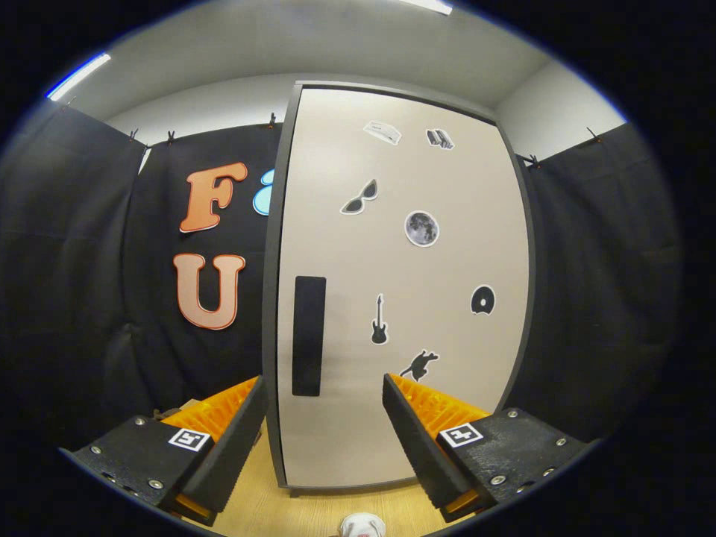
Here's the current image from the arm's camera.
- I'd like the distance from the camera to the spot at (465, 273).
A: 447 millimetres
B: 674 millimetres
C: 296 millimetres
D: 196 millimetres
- C
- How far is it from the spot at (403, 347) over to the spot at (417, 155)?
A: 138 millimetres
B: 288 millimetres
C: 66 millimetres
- B
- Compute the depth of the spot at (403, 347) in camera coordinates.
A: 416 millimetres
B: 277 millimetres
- B
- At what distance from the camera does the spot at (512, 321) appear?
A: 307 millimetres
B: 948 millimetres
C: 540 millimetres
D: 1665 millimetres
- A
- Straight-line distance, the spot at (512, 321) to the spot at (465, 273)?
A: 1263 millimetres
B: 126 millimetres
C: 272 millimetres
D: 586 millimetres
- B
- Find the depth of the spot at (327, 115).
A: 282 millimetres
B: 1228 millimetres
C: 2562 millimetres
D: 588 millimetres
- A
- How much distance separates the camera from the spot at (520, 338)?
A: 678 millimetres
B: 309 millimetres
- B
